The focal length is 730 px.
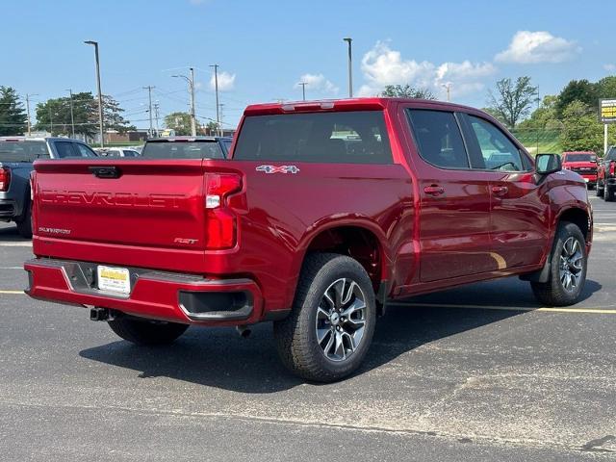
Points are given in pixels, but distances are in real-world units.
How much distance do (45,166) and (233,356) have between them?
6.56 feet

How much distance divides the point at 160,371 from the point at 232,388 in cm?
72

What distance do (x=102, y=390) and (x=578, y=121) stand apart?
54021mm

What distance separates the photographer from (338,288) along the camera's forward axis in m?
4.97

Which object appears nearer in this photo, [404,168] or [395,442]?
[395,442]

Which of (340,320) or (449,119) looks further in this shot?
(449,119)

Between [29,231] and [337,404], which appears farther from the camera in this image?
[29,231]

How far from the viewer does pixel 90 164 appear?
15.5 feet

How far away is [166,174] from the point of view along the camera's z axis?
14.4 ft

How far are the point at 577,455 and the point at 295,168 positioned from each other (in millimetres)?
2299

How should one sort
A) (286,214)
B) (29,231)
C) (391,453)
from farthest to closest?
(29,231) → (286,214) → (391,453)

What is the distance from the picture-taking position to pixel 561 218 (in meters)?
7.47

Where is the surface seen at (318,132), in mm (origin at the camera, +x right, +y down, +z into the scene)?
(83, -811, 5984)

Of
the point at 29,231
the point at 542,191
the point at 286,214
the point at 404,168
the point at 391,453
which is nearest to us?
the point at 391,453

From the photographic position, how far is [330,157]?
5863 mm

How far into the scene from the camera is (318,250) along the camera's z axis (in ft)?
16.8

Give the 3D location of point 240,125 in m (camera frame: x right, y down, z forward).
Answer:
(-0.61, -0.95, 6.59)

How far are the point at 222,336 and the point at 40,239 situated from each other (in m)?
1.84

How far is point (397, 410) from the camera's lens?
14.4 feet

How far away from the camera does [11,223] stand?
17.9 m

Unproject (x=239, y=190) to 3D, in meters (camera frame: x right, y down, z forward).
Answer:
(-0.40, -0.24, 4.26)

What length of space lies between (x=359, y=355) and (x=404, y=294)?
0.73 m

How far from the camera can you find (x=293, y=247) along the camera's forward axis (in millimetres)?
4574
